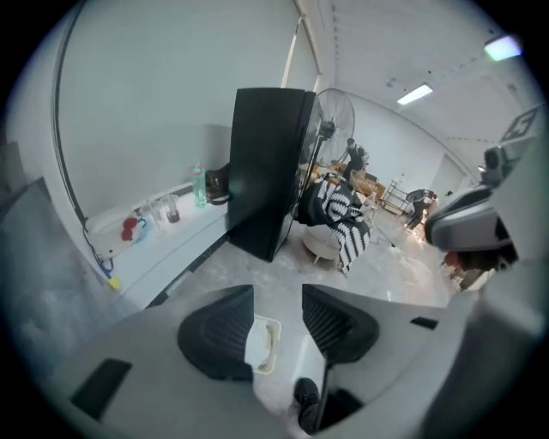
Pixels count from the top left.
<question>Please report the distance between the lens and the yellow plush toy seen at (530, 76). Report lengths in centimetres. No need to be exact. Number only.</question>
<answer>no yellow plush toy visible</answer>
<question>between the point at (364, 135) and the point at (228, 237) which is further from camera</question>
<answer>point at (364, 135)</answer>
